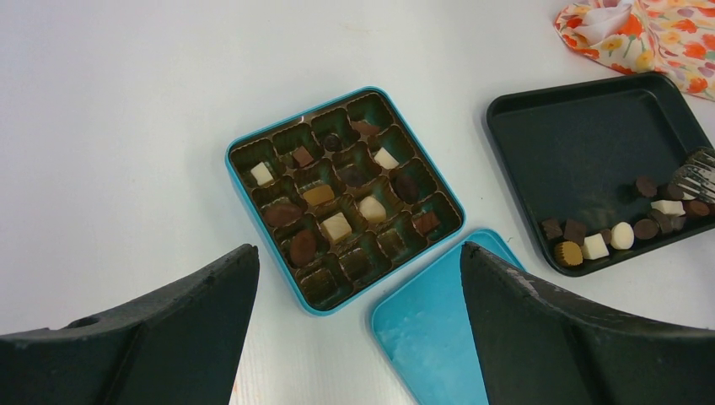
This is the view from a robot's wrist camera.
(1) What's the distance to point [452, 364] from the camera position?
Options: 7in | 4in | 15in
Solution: 15in
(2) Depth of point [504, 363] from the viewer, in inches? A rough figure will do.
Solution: 4in
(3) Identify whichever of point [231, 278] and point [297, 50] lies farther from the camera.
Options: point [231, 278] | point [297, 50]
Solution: point [297, 50]
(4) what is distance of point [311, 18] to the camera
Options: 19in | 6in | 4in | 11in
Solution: 19in
